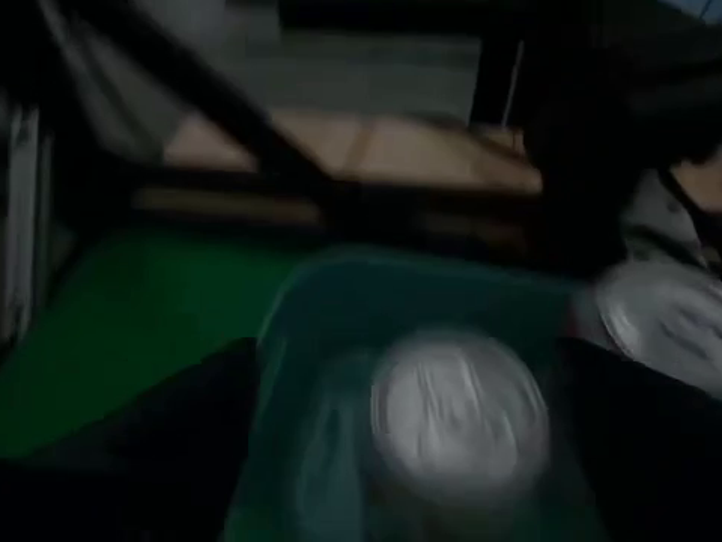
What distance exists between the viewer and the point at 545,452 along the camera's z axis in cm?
14.6

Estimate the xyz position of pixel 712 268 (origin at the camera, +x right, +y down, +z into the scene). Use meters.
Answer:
(0.237, -0.001, 0.333)

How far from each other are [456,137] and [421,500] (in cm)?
38.3

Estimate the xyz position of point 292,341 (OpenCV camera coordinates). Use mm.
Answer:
(-36, 36, 253)

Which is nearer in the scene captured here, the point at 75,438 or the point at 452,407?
the point at 75,438

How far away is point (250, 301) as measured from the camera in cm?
34.0

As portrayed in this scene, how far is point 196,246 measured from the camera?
1.239 feet

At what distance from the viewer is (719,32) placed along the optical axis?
0.794 feet

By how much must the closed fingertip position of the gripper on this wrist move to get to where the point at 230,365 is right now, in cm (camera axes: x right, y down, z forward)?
(-3.1, -0.2, -2.1)

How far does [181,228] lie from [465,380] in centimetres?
30.2

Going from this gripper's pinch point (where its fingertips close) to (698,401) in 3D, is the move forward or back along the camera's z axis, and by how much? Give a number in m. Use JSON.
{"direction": "back", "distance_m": 0.036}

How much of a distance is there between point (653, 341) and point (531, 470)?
0.067 meters

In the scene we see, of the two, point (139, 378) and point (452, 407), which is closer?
point (452, 407)

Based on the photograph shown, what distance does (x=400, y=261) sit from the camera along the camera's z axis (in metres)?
0.259

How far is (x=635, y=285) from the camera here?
0.601 ft

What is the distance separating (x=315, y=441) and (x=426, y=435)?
0.142 metres

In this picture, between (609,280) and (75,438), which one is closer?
(75,438)

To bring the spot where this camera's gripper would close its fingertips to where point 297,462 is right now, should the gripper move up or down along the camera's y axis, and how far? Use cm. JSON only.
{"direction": "down", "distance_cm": 8.5}

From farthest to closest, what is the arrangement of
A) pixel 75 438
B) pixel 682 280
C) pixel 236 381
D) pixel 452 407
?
1. pixel 682 280
2. pixel 452 407
3. pixel 236 381
4. pixel 75 438

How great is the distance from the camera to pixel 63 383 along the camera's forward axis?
0.984ft

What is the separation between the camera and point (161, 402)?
72 mm

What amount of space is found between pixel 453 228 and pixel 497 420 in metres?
0.241

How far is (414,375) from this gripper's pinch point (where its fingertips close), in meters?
0.052

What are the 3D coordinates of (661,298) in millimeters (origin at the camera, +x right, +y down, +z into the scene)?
(109, 10, 179)

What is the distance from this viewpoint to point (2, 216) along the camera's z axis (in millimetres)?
414

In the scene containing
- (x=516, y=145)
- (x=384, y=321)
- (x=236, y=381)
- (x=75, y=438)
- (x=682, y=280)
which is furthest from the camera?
(x=516, y=145)

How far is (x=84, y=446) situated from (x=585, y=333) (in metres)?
0.167
